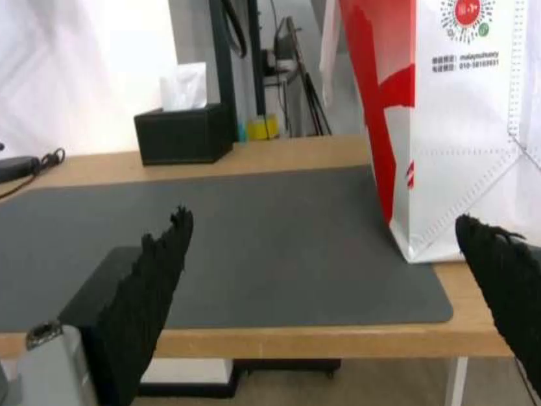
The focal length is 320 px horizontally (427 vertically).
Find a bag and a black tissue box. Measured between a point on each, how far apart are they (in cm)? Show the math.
Bag: pixel (484, 82), depth ≈ 30.3 cm
Black tissue box: pixel (181, 137), depth ≈ 76.3 cm
Offset across the image ≈ 46.2 cm
Depth offset = 76.3 − 30.3 = 46.0 cm
Distance = √(offset across the image² + depth offset²) = √(46.2² + 46.0²) = 65.2 cm
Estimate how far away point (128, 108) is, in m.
0.94
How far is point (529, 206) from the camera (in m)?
0.32
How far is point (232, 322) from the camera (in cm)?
32.4
